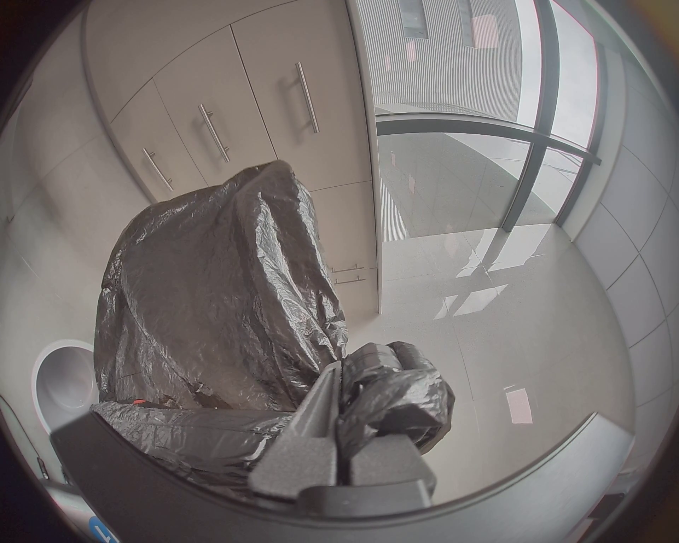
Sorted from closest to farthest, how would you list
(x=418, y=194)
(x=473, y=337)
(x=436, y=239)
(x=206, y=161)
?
(x=206, y=161)
(x=473, y=337)
(x=418, y=194)
(x=436, y=239)

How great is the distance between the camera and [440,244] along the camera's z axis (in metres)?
1.27

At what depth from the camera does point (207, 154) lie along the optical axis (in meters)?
0.35

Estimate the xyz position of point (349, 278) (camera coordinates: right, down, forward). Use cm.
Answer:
(4.7, 2.5, 77.7)

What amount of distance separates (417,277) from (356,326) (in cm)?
50.6

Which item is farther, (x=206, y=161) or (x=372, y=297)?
(x=372, y=297)

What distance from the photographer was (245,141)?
0.34m

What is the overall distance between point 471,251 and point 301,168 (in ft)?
4.33

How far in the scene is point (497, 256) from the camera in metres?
1.09

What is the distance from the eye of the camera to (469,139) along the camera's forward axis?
69.6 centimetres

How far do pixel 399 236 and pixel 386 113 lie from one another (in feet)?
2.76

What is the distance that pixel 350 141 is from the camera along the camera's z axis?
36.4 cm

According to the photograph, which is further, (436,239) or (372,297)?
(436,239)

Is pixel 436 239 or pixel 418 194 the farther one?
pixel 436 239

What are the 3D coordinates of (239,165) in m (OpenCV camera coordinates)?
(-0.248, -0.268, 0.385)

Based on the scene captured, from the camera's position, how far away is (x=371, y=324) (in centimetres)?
100.9

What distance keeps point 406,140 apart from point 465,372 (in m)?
1.18

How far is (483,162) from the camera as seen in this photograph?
81.6 centimetres

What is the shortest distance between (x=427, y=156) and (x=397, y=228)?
53.8cm

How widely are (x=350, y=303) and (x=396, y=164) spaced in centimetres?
78.5

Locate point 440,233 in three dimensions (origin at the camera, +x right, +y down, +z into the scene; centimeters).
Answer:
(78.0, -30.3, 129.2)

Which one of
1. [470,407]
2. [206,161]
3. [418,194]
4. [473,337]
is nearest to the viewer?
[206,161]

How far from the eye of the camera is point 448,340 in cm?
84.9
